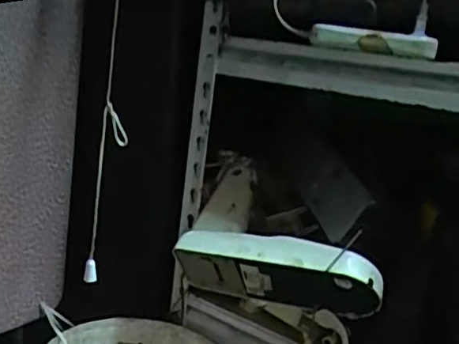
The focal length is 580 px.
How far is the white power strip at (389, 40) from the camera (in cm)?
65.0
